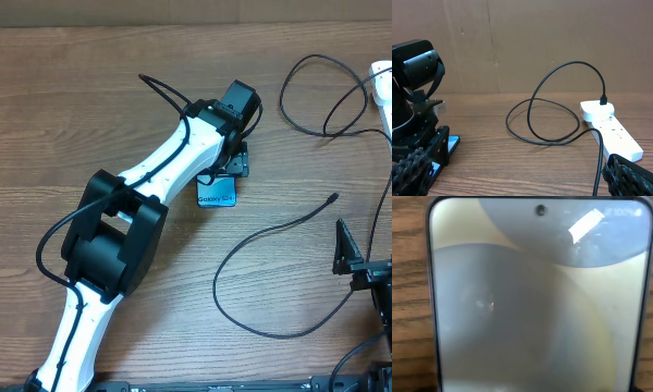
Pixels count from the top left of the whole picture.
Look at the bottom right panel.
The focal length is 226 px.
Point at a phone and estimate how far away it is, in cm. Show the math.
Position in the image: (536, 321)
Edge pixels: (434, 320), (643, 320)
Span in the image = 643 - 434 = 209 px
Actual span ≈ 7.4 cm
Distance = focal length * actual span / span in the image = 226 * 7.4 / 209 = 8.0 cm
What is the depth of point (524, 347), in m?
0.081
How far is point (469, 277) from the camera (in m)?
0.076
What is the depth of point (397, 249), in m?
0.083
